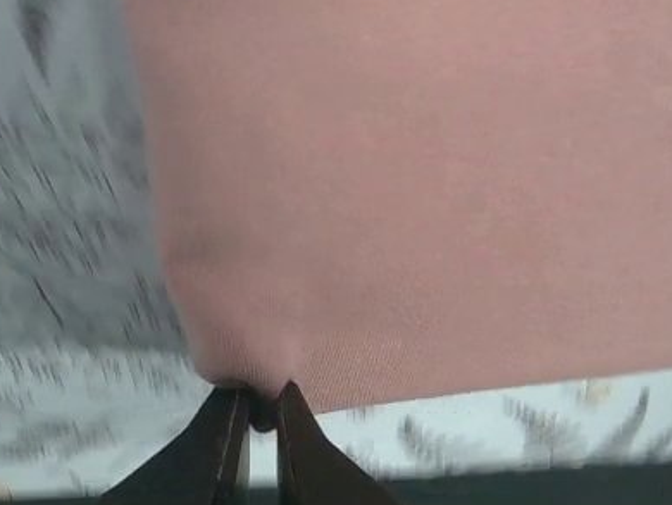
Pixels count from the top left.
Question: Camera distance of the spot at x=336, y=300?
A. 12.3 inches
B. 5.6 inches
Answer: B.

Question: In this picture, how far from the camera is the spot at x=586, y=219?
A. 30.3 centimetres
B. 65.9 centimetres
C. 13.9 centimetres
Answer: C.

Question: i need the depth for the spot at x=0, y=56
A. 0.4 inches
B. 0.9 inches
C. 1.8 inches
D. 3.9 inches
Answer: D.

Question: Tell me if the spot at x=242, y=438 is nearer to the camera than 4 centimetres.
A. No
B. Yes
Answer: A.

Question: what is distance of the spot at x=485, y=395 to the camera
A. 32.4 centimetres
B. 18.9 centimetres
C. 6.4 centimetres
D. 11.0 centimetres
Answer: B.

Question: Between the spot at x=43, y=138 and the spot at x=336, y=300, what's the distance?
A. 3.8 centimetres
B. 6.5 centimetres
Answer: B.

